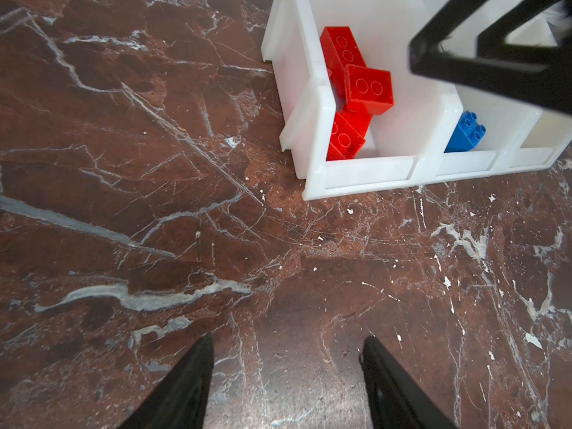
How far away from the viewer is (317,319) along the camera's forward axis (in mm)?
196

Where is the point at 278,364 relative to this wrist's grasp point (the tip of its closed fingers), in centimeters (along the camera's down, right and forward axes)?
(5.3, -0.6, 8.4)

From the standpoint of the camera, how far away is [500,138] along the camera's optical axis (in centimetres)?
25.1

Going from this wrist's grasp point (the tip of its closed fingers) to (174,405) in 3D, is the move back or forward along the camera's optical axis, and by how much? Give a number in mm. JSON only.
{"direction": "back", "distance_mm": 29}

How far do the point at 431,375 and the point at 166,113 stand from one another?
1.024ft

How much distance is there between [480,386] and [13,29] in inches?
18.79

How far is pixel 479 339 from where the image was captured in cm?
24.6

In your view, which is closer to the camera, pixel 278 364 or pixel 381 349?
pixel 381 349

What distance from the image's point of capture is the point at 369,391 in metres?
0.088

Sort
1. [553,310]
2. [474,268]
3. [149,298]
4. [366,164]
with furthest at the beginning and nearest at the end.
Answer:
1. [553,310]
2. [474,268]
3. [366,164]
4. [149,298]

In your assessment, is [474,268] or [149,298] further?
[474,268]

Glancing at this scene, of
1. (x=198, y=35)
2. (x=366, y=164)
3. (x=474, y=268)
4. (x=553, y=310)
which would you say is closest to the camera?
(x=366, y=164)

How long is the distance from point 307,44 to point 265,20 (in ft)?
0.438

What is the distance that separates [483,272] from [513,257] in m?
0.064

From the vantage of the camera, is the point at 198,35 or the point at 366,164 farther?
the point at 198,35

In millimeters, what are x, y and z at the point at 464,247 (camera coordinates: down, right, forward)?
(35, 202, 271)

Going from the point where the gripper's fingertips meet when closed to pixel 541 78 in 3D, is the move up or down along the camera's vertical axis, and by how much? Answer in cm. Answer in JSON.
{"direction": "up", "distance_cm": 9.4}

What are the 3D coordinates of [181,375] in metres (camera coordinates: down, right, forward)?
(0.045, -0.031, 0.073)

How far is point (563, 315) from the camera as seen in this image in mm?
300

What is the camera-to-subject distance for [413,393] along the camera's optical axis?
0.215ft

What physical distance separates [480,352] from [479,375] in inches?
0.77

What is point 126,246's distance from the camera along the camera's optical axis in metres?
0.165

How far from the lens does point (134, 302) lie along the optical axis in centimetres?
15.9

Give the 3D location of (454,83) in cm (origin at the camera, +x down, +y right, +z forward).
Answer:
(-5.8, 7.9, 11.2)

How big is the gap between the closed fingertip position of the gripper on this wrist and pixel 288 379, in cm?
10.5

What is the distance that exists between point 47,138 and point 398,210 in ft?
0.967

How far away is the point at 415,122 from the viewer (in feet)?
0.671
